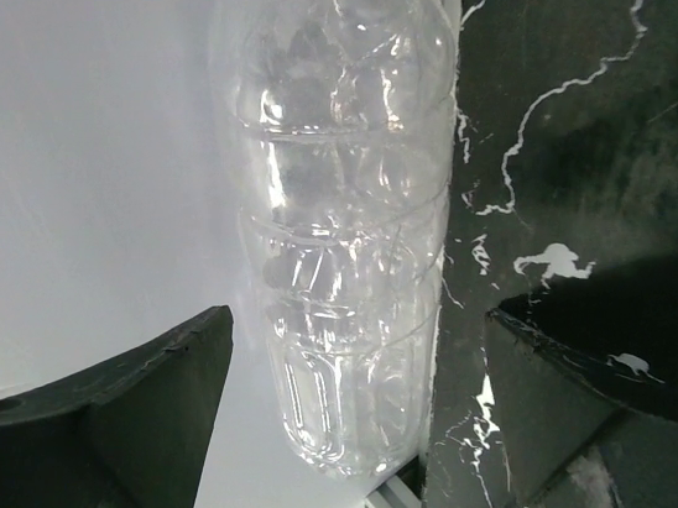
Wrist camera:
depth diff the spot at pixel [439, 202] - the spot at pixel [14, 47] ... 3.7 cm
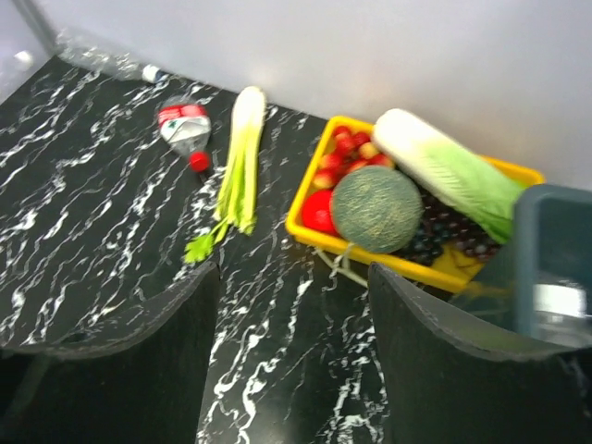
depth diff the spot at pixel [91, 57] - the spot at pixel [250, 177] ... 13.8 cm
